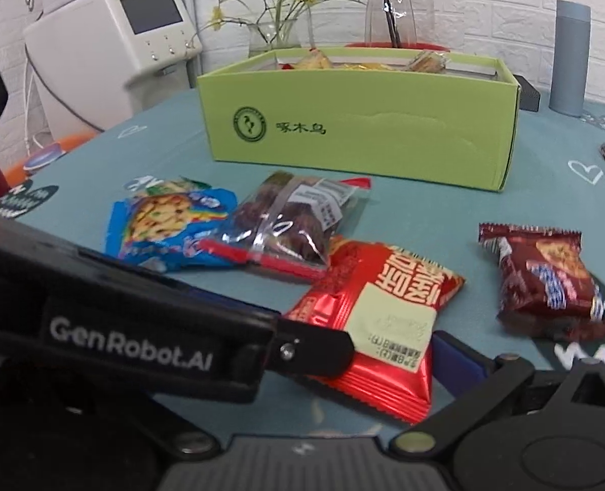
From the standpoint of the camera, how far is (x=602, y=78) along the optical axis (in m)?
0.504

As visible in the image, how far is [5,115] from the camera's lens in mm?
802

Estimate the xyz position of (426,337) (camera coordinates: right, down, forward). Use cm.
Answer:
(4.9, 3.7, 14.0)

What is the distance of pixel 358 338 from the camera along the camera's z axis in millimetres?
143

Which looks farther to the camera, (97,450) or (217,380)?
(217,380)

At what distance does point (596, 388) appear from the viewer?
0.067 meters

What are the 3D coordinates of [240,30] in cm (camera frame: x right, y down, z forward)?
(-14.4, -49.9, 76.6)

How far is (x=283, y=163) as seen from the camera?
1.140 ft

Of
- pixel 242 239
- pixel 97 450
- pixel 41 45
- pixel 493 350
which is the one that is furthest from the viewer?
pixel 41 45

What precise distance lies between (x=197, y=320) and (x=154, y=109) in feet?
2.166

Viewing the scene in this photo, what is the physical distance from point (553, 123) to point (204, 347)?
1.778 ft

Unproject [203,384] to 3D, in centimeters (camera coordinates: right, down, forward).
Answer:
(-2.1, 2.9, 7.3)

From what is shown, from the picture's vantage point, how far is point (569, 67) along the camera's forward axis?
0.419 metres

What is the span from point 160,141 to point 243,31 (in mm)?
477

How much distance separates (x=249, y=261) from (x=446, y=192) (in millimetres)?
168

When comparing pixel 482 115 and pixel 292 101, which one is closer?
pixel 482 115

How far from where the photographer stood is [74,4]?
0.602 meters

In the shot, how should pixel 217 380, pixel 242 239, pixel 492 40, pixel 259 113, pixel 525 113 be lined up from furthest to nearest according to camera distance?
pixel 492 40, pixel 525 113, pixel 259 113, pixel 242 239, pixel 217 380

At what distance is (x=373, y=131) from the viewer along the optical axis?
294mm

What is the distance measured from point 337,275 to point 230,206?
12.5 cm

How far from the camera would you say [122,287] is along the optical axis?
0.062m

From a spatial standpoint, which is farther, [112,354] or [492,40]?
[492,40]

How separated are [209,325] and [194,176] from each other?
30.6cm
